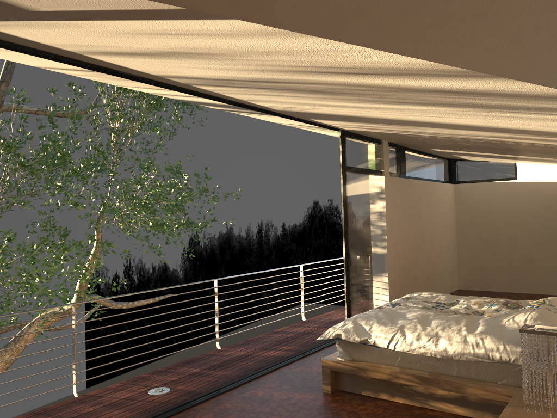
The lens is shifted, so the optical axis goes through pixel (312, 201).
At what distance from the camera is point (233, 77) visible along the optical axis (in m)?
3.13

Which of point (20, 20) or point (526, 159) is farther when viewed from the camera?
point (526, 159)

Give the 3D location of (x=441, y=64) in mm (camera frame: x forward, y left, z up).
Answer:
(2287, -618, 653)

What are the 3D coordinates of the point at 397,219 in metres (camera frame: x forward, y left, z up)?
(6.93, -1.24, -0.26)

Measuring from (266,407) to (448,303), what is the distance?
1947mm

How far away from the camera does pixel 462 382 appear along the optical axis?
3.31 m

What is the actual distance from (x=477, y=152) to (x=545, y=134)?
2.78 metres

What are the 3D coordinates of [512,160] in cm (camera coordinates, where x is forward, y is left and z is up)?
(811, -338, 69)

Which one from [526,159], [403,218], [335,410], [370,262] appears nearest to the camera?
[335,410]

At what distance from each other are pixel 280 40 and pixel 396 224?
5.03m

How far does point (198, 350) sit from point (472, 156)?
93.5ft

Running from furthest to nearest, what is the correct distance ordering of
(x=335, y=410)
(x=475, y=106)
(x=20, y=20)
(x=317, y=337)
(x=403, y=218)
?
(x=403, y=218)
(x=317, y=337)
(x=335, y=410)
(x=475, y=106)
(x=20, y=20)

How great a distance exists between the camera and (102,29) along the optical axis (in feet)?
7.42

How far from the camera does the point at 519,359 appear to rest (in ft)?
10.4

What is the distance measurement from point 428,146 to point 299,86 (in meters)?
4.13

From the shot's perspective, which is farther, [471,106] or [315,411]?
[315,411]

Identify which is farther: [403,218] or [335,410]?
[403,218]

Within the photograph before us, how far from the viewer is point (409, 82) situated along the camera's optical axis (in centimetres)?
276

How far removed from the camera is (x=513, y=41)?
2024 millimetres

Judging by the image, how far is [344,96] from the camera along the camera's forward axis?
11.3 ft

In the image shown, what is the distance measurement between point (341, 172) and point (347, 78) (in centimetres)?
297

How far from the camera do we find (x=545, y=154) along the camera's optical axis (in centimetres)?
633

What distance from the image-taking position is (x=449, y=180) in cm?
913
